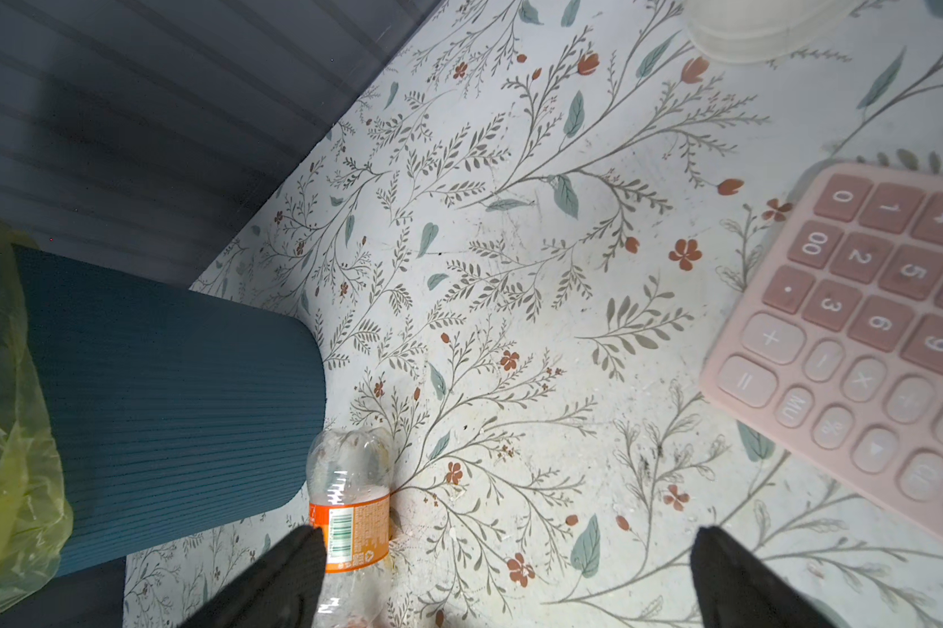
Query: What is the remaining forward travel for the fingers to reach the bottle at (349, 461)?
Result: It's 151mm.
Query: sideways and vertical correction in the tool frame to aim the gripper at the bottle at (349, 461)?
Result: Go 116mm to the left and 120mm down.
